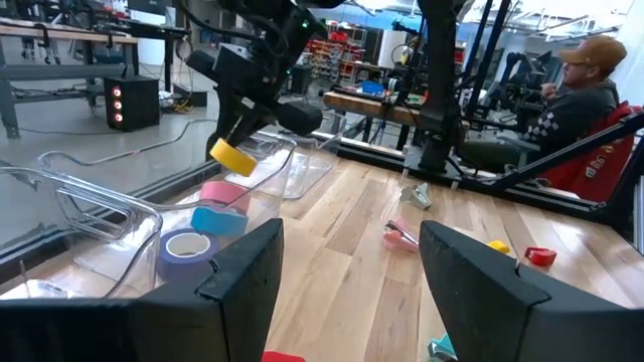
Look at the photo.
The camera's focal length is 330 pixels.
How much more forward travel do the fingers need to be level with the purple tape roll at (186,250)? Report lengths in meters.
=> 0.189m
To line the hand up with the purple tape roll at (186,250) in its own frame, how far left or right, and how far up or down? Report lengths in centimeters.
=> Left: 15.1cm, down: 12.1cm
